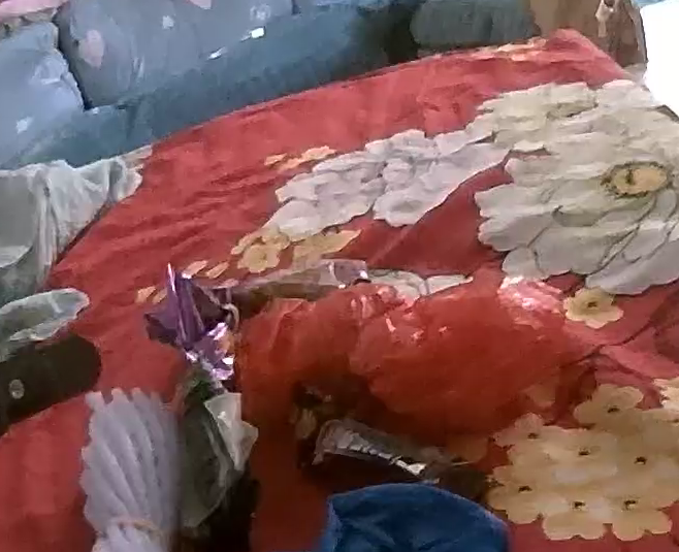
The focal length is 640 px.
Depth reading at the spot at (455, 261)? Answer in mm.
About 322 millimeters.

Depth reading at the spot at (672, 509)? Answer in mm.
About 163 millimeters.

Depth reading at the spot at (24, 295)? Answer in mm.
About 480 millimeters.

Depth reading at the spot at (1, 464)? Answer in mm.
About 310 millimeters.

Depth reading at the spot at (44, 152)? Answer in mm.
About 2074 millimeters.

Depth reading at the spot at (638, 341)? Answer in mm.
About 234 millimeters.

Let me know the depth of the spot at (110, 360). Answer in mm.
About 353 millimeters.

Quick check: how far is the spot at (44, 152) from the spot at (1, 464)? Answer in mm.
About 2045 millimeters.

